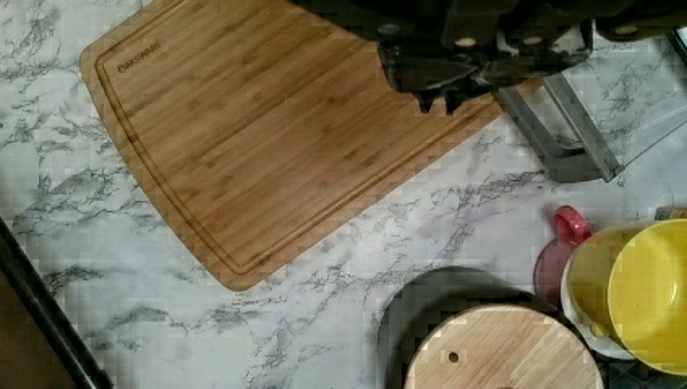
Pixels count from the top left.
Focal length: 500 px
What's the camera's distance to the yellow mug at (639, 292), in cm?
About 39.7 cm.
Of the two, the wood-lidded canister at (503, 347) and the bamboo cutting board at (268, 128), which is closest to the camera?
Closer: the wood-lidded canister
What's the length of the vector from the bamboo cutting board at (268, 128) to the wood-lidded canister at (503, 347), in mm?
Estimated: 299 mm.
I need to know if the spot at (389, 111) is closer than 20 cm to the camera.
no
